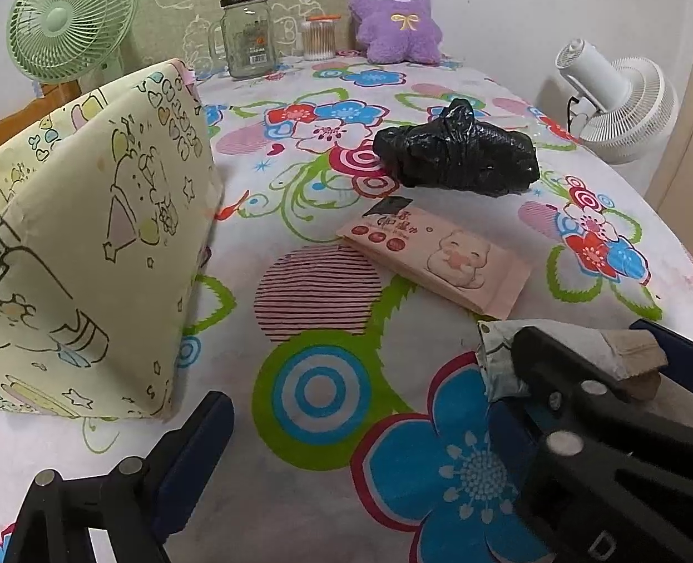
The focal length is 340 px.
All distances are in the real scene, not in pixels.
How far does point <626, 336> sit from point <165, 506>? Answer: 172 millimeters
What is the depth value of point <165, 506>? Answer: 59 millimeters
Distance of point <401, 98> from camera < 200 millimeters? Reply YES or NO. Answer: NO
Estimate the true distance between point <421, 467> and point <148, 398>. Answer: 98 millimeters
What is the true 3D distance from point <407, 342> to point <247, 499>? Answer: 85 millimeters
